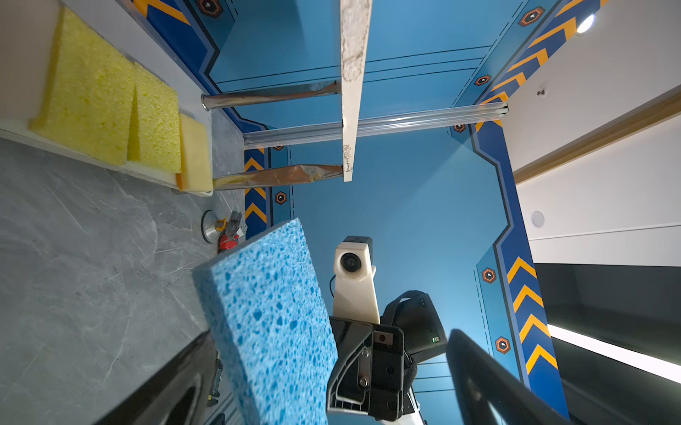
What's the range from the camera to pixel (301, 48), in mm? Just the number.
562
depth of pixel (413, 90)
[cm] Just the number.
74.5
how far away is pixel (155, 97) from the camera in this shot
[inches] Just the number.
13.0
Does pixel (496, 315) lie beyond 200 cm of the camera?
No
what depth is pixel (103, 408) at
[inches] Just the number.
12.0
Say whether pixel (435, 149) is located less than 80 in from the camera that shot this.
Yes
